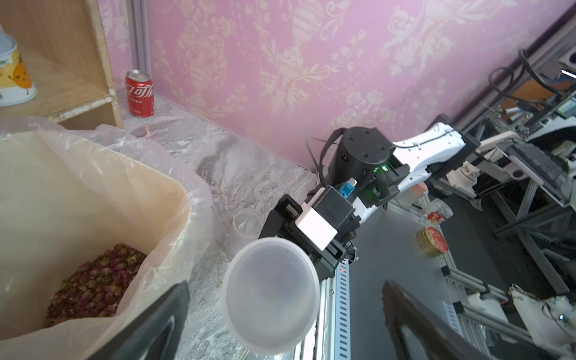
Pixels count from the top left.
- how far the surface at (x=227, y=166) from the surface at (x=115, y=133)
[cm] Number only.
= 38.8
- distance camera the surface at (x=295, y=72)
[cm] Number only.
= 63.9
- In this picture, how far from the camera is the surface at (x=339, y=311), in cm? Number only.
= 49.0
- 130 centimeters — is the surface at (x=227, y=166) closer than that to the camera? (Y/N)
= Y
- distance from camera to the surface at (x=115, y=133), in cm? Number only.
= 25.2
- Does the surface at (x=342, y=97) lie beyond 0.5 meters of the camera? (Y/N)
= Y
